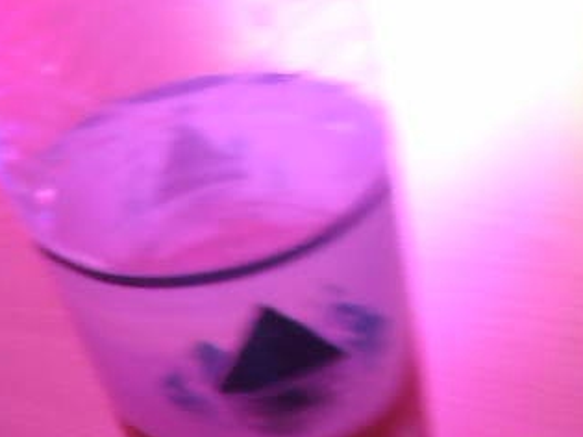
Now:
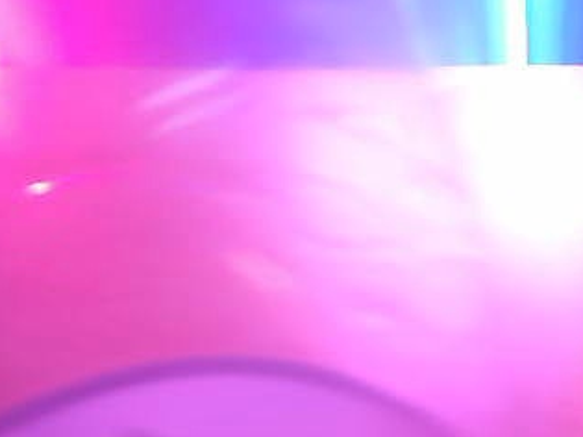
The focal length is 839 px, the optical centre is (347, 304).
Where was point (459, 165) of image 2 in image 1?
[382, 12]
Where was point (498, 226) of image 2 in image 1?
[414, 61]
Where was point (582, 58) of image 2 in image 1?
out of view
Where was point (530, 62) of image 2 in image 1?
out of view
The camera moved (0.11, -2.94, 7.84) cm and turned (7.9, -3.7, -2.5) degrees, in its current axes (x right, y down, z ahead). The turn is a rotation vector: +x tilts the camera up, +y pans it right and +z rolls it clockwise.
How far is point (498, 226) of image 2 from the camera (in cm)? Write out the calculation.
Match in image 1: (414, 61)
Lens distortion: small
With the camera's turn undone = (414, 61) rotated by (-7.9, 3.7, 2.5) degrees = (474, 185)
Disparity in y = 185 - 226 = -41 px
Pixels from centre = 185 - 304 = -119 px
Depth = (focal length · move down - pixels from centre · move ahead) / disparity = (839 · (-2.94) - (-119) · 7.84) / (-41) = (-2466.66 - (-932.96)) / (-41) = -1533.7 / (-41) = 37.4 cm
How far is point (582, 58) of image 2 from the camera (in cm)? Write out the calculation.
Match in image 1: out of view, so can't triangulate
Depth by eye ≈ 172.5 cm
